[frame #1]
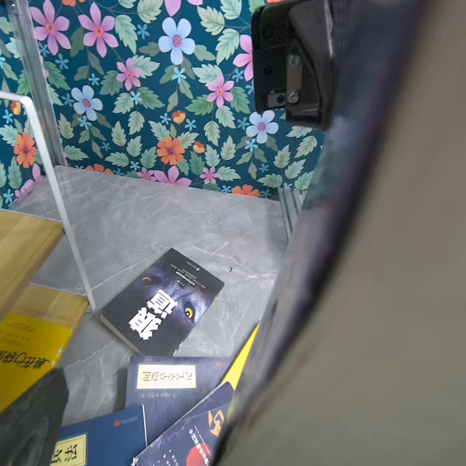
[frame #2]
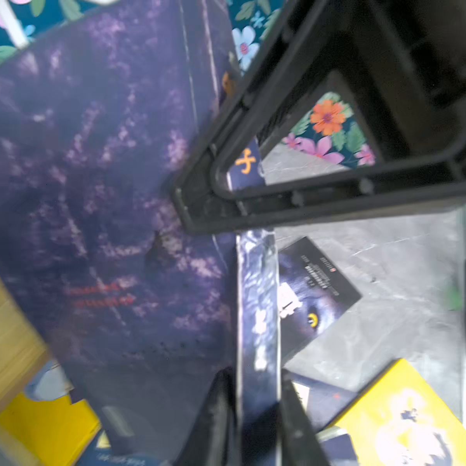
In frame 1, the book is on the left.
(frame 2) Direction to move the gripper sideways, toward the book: right.
